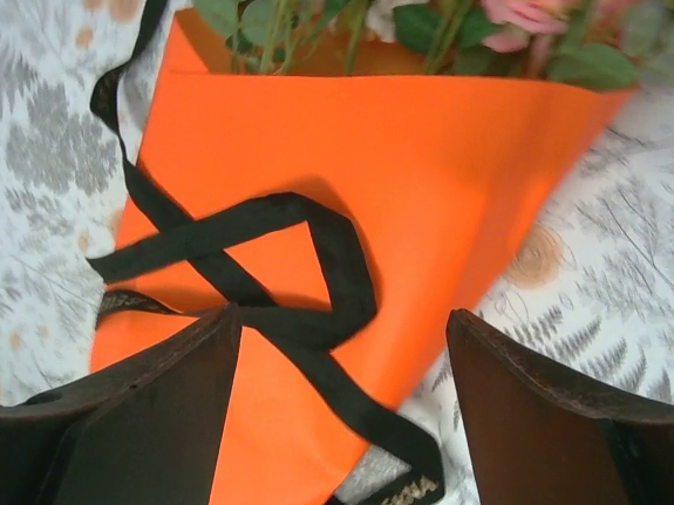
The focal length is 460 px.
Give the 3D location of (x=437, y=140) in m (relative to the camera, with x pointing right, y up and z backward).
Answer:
(0.050, 0.056, -0.228)

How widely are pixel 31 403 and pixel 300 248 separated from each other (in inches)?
8.36

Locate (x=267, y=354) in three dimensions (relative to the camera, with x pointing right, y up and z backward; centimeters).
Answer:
(-4.5, -6.6, -29.8)

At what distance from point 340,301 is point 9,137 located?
425 mm

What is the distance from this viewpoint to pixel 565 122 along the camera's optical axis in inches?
8.63

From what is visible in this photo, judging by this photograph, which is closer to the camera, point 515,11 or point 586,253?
point 515,11

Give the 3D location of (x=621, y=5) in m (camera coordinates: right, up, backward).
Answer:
(0.145, 0.126, -0.230)

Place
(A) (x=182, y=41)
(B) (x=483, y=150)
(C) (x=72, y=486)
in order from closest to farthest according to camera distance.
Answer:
(C) (x=72, y=486) < (B) (x=483, y=150) < (A) (x=182, y=41)

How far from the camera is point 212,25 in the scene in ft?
1.060

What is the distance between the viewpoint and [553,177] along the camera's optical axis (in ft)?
0.782

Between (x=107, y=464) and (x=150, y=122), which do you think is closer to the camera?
(x=107, y=464)

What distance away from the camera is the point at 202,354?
11.0 cm

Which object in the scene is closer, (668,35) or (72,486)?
(72,486)

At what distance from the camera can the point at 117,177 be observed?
0.415m

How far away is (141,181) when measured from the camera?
1.115ft

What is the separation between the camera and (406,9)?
0.294 meters

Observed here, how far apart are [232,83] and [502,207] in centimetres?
18.4

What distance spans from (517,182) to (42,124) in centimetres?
45.0

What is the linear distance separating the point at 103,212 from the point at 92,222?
17 millimetres

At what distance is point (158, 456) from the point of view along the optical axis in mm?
86

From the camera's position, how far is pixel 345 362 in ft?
0.894

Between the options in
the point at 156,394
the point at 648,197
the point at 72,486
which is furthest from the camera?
the point at 648,197

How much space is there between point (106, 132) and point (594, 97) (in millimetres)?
395
